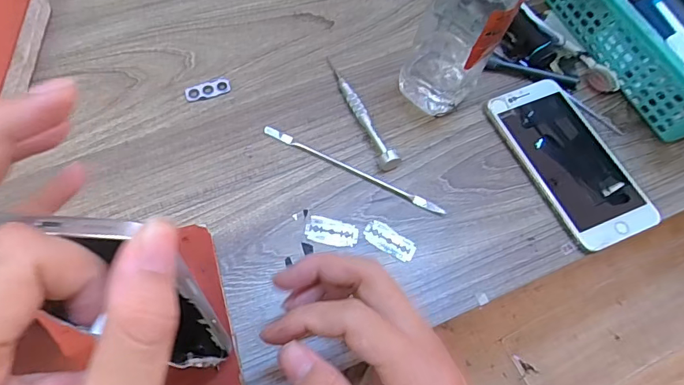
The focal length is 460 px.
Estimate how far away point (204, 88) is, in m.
0.431
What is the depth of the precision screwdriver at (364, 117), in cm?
42.1
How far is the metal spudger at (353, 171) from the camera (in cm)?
39.9
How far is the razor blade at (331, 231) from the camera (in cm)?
37.5
